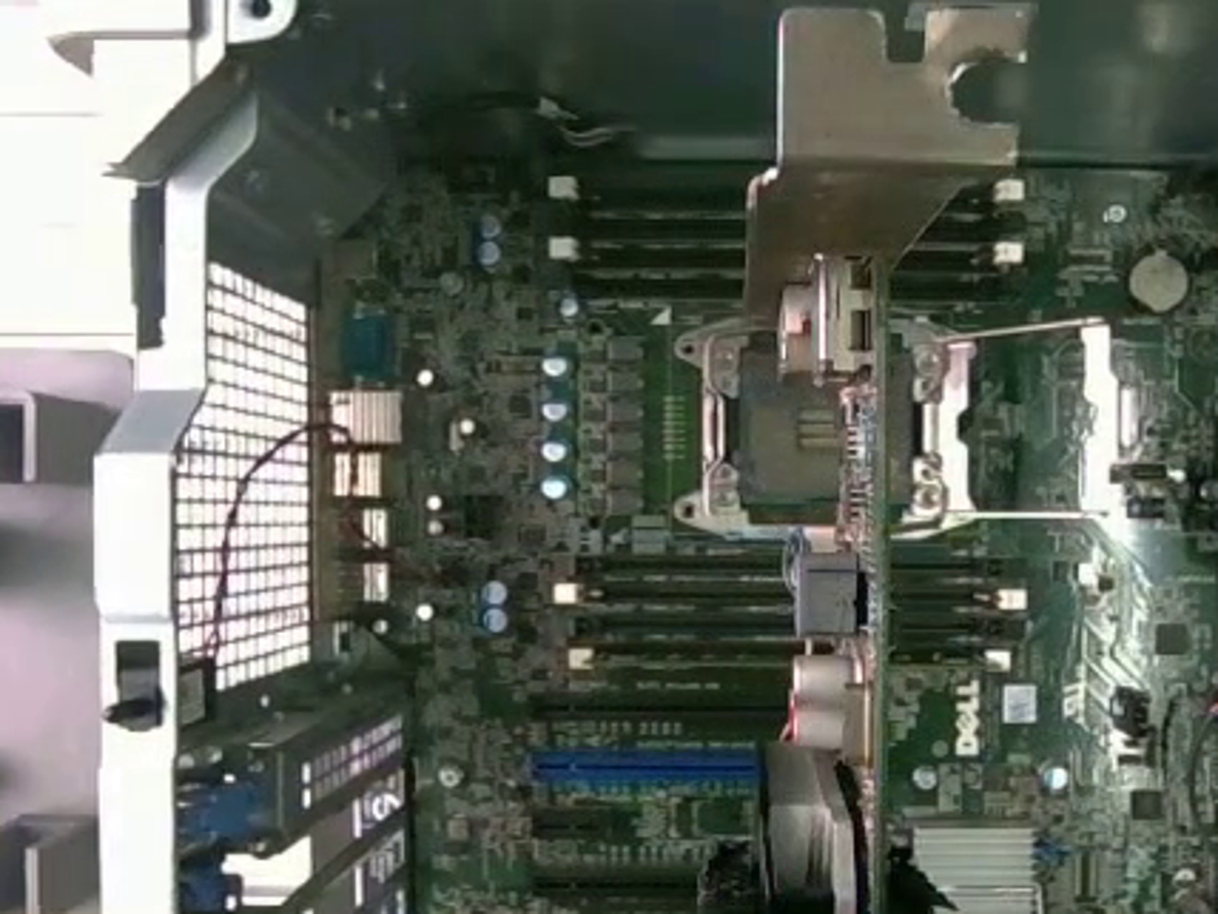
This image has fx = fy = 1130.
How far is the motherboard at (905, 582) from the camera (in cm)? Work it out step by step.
Actual size ≈ 28.5 cm
Edges: (376, 574), (1212, 588)
Size in pixels = √((1212 - 376)² + (588 - 574)²) = 836 px
Distance = focal length · actual size / size in pixels = 1130 · 28.5 / 836 = 38.5 cm
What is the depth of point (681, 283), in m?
0.382
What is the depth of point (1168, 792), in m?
0.389
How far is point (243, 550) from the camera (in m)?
0.299
